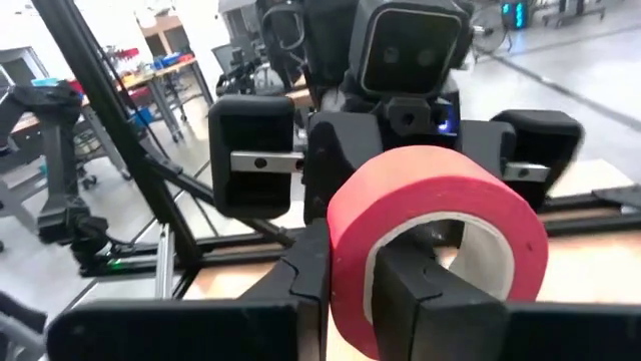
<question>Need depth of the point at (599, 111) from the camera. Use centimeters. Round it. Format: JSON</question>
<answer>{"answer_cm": 246}</answer>
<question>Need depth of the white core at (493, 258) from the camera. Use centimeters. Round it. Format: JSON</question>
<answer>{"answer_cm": 10}</answer>
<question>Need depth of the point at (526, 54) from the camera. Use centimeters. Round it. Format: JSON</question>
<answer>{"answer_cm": 411}</answer>
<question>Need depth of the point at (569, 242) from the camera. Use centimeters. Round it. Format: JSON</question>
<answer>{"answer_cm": 44}</answer>
